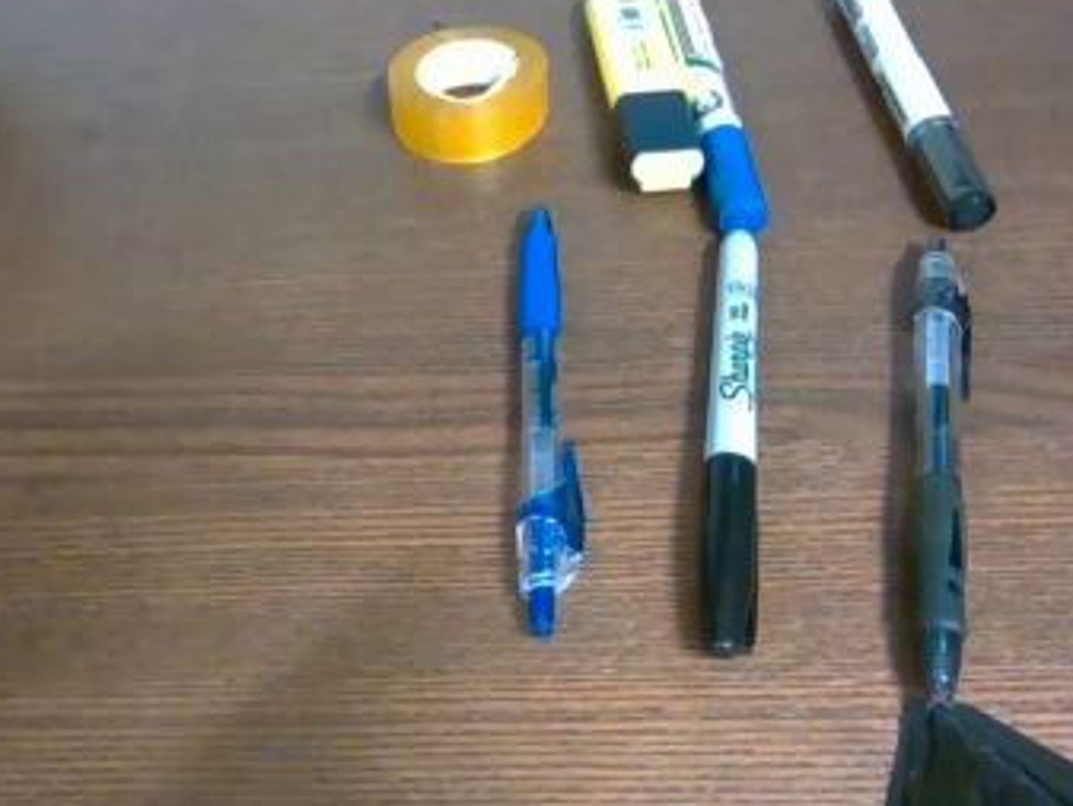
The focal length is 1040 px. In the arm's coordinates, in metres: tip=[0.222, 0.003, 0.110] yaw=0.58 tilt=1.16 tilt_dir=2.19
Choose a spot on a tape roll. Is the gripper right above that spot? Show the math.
Tape roll: at (466, 78)
Spot straight below the gripper: below the image
Error right in the image ≈ 0.010 m
Error up in the image ≈ 0.276 m
Image right, in the arm's axes = (cos(yaw), sin(yaw)) = (cos(0.58), sin(0.58)) = (0.836, 0.548)
Image up, in the arm's axes = (-sin(yaw), cos(yaw)) = (-0.548, 0.836)
Move = error right × image right + error up × image up = 0.010 × (0.836, 0.548) + 0.276 × (-0.548, 0.836) = (-0.143, 0.236) m
New position = tip + move = (0.222, 0.003) + (-0.143, 0.236) = (0.079, 0.239) m
Distance to move = √((-0.143)² + 0.236²) = 0.276 m
Lined up (within 0.02 m)? 0.276 ≥ 0.02, so no
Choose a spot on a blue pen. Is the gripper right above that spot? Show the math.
Blue pen: at (552, 485)
Spot straight below the gripper: below the image
Error right in the image ≈ 0.025 m
Error up in the image ≈ 0.110 m
Image right, in the arm's axes = (cos(yaw), sin(yaw)) = (cos(0.58), sin(0.58)) = (0.836, 0.548)
Image up, in the arm's axes = (-sin(yaw), cos(yaw)) = (-0.548, 0.836)
Move = error right × image right + error up × image up = 0.025 × (0.836, 0.548) + 0.110 × (-0.548, 0.836) = (-0.039, 0.106) m
New position = tip + move = (0.222, 0.003) + (-0.039, 0.106) = (0.183, 0.109) m
Distance to move = √((-0.039)² + 0.106²) = 0.113 m
Lined up (within 0.02 m)? 0.113 ≥ 0.02, so no
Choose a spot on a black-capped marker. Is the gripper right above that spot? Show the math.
Black-capped marker: at (934, 138)
Spot straight below the gripper: below the image
Error right in the image ≈ 0.153 m
Error up in the image ≈ 0.230 m
Image right, in the arm's axes = (cos(yaw), sin(yaw)) = (cos(0.58), sin(0.58)) = (0.836, 0.548)
Image up, in the arm's axes = (-sin(yaw), cos(yaw)) = (-0.548, 0.836)
Move = error right × image right + error up × image up = 0.153 × (0.836, 0.548) + 0.230 × (-0.548, 0.836) = (0.002, 0.276) m
New position = tip + move = (0.222, 0.003) + (0.002, 0.276) = (0.224, 0.279) m
Distance to move = √(0.002² + 0.276²) = 0.276 m
Lined up (within 0.02 m)? 0.276 ≥ 0.02, so no
